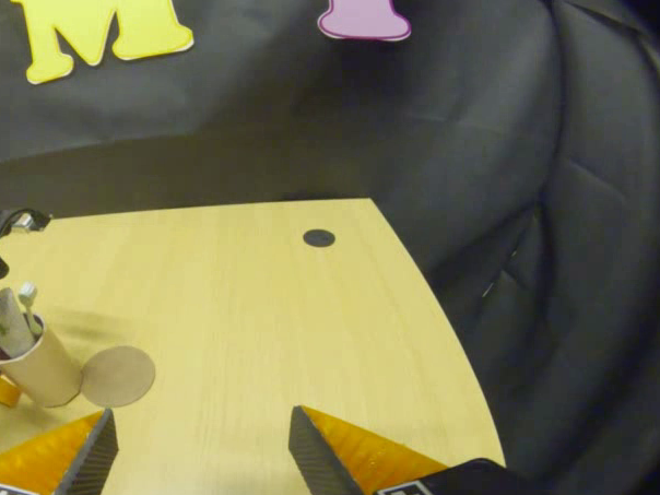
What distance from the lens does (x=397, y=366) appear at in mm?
376

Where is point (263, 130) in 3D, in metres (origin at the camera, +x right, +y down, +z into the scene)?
(-0.106, -0.238, 0.596)

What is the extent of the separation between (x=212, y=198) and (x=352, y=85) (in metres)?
0.366

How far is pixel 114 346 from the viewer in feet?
1.135

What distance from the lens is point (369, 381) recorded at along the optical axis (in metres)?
0.354

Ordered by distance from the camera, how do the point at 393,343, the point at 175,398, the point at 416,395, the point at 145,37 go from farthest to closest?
1. the point at 145,37
2. the point at 393,343
3. the point at 416,395
4. the point at 175,398

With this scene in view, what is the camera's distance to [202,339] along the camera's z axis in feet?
1.241

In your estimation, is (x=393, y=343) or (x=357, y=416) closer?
(x=357, y=416)

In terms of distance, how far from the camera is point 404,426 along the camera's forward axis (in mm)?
309

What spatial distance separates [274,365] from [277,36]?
560 millimetres

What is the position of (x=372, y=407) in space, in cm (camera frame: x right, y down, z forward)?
(5.5, 17.9, 32.7)

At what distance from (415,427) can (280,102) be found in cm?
57.5

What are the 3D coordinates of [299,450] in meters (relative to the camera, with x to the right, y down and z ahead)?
(-0.005, 0.097, 0.128)

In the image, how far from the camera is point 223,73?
0.520 m

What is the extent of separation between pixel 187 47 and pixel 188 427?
641 mm

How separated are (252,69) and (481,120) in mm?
447

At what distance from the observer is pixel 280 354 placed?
0.375 meters

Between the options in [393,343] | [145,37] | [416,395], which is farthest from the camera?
[145,37]

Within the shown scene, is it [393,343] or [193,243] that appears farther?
[193,243]

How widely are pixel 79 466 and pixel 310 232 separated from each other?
1.777 ft

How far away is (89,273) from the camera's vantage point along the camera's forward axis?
454mm

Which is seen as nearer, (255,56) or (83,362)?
(83,362)

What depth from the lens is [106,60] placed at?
1.541 ft
